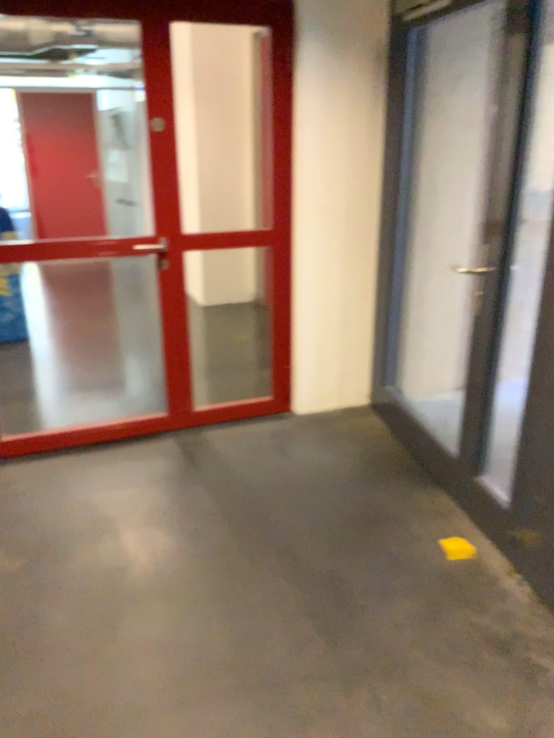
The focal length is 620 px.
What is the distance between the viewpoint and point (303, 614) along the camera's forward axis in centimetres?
216

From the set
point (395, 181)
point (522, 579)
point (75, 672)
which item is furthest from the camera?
point (395, 181)

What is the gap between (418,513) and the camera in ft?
8.90

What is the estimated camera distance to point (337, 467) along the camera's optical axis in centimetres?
311

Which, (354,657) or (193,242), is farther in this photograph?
(193,242)

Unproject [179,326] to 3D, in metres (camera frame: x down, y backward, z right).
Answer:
(-0.19, -3.33, -0.52)

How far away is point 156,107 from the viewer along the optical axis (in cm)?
294

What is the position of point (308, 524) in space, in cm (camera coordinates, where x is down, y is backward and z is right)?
(70, -264, 14)

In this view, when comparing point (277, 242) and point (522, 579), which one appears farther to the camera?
point (277, 242)

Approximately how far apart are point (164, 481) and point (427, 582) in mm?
1305

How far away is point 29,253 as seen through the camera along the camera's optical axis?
2842mm

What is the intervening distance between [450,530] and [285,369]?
55.5 inches

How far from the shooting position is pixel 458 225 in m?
3.51

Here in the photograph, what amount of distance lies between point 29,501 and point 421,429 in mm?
1928

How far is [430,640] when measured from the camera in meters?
2.05

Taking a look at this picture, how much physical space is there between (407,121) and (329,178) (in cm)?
49

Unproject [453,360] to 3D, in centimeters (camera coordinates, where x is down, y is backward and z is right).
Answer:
(0, -380, 108)

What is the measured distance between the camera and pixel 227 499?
283 cm

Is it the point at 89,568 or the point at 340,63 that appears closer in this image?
the point at 89,568

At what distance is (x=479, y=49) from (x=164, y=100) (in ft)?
5.39

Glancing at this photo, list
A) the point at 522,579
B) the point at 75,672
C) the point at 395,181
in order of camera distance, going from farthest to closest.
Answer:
the point at 395,181
the point at 522,579
the point at 75,672

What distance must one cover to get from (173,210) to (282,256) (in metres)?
0.64

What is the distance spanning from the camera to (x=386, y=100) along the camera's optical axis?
320 centimetres
